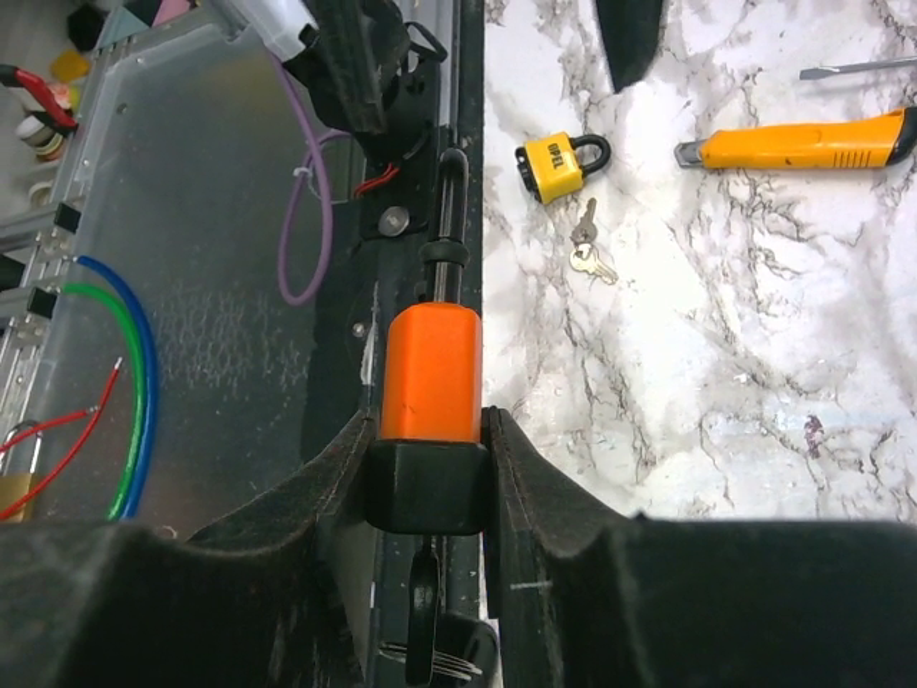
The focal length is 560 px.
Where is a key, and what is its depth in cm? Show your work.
Pixel: (583, 258)
Edge pixels: (571, 252), (612, 269)
Size in pixels = sqrt((612 - 571)^2 + (269 - 252)^2) = 44 px
True size: about 3.4 cm
Distance = focal length * true size / size in pixels = 560 * 3.4 / 44 = 43.3 cm
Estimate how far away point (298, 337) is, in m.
0.50
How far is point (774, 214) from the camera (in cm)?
37.6
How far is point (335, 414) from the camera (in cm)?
45.5
